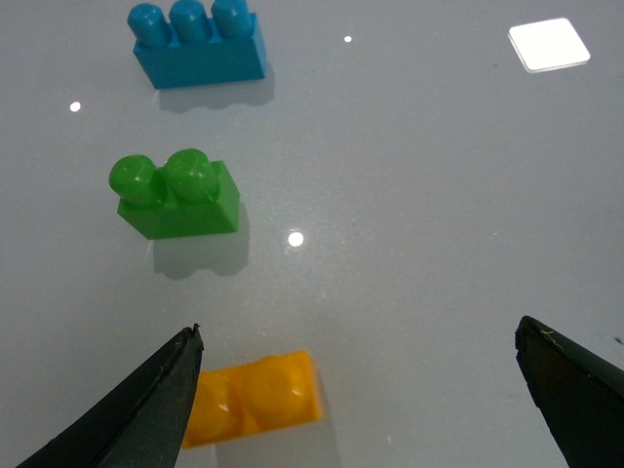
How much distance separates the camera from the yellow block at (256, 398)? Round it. 6 inches
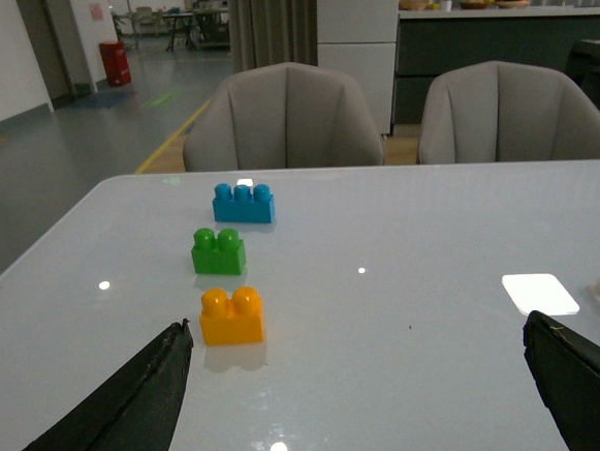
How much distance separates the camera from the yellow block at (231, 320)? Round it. 17 inches
